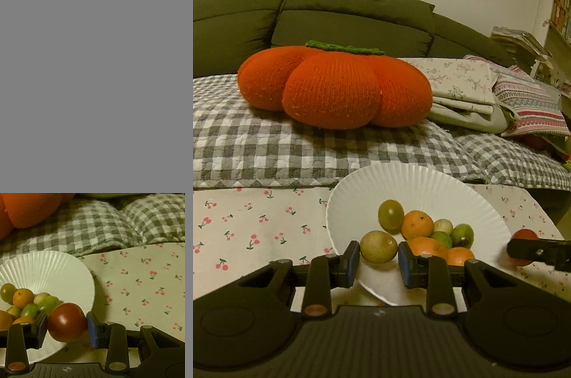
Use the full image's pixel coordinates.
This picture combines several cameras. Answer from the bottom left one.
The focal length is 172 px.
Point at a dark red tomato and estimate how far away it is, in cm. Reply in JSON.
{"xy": [66, 322], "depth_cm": 12.8}
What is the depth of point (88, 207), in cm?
40.8
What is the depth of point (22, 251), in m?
0.34
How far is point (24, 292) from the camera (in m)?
0.26
